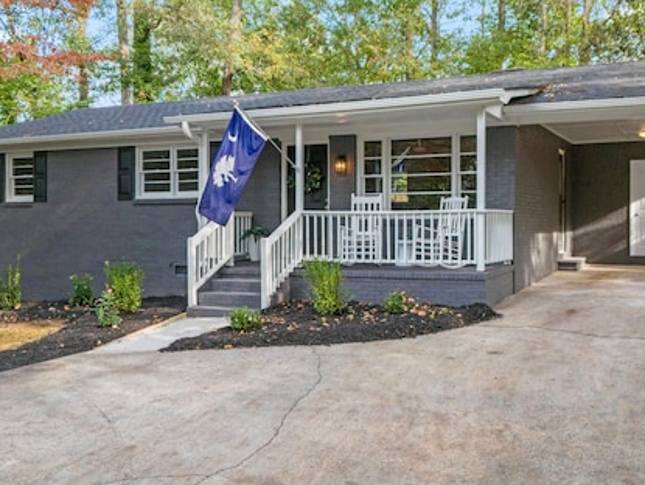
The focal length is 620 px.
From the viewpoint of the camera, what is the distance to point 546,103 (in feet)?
26.8

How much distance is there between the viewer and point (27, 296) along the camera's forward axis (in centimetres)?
1250

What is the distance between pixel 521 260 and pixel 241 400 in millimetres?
5981

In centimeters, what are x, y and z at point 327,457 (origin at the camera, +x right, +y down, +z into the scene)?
(3, 120, 348)

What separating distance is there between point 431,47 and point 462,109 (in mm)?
15895

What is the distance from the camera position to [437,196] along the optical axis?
32.4 feet

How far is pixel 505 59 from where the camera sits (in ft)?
70.5

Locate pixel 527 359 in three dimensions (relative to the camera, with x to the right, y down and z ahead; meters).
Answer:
(1.81, 1.03, 5.35)

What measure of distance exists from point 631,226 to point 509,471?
10.0 metres

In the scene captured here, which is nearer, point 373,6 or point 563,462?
point 563,462

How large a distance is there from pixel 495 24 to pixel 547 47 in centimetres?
245

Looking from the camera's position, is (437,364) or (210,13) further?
(210,13)

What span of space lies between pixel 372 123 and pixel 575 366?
5.50 metres

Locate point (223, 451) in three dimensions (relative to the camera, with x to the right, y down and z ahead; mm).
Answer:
(-569, 1208, 3652)

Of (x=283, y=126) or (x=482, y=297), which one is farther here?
(x=283, y=126)

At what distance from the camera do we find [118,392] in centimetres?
503

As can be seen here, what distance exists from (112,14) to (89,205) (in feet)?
40.9

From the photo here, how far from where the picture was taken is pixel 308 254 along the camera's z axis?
9398 millimetres

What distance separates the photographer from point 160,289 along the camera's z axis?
36.4 ft

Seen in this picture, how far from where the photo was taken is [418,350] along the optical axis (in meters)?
5.93

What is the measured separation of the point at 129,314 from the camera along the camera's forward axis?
9.04 meters

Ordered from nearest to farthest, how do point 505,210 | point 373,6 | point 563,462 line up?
point 563,462
point 505,210
point 373,6

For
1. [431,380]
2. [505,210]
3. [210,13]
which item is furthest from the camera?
[210,13]
